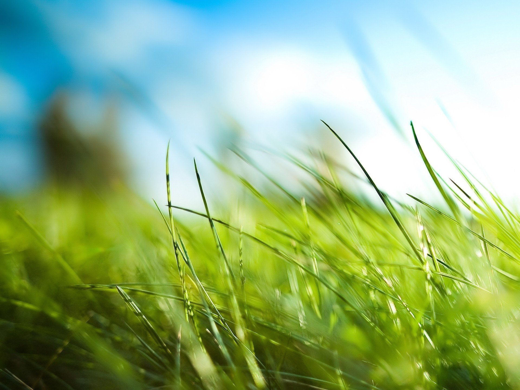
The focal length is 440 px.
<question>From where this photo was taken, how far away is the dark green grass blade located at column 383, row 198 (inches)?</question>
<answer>6.0 in.</answer>
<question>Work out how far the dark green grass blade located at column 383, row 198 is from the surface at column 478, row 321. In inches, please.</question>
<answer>2.2 in.</answer>
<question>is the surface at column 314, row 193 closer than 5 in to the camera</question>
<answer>No.</answer>
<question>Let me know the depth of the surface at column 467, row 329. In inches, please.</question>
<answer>6.2 in.</answer>
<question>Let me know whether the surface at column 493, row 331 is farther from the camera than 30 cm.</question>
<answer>No.</answer>
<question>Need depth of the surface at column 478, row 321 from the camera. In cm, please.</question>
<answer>15.7 cm.</answer>
